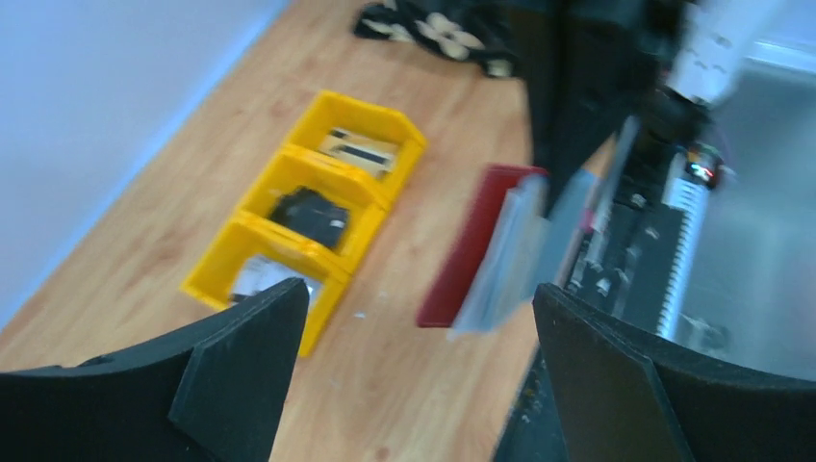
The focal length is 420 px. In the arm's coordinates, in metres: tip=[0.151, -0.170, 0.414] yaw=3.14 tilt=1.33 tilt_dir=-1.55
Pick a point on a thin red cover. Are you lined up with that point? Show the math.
Thin red cover: at (437, 313)
Going straight down, the gripper lands at: (453, 396)
Gap right in the picture ≈ 0.003 m
Gap up in the picture ≈ 0.014 m
Picture right, in the arm's axes = (cos(yaw), sin(yaw)) = (cos(3.14), sin(3.14)) = (-1.000, 0.002)
Picture up, in the arm's axes = (-sin(yaw), cos(yaw)) = (-0.002, -1.000)
Move = gap right × picture right + gap up × picture up = 0.003 × (-1.000, 0.002) + 0.014 × (-0.002, -1.000) = (-0.003, -0.014) m
New position = tip + move = (0.151, -0.170) + (-0.003, -0.014) = (0.148, -0.184) m
Length of the move = √((-0.003)² + (-0.014)²) = 0.014 m
Lined up (within 0.02 m)? 0.014 < 0.02, so yes
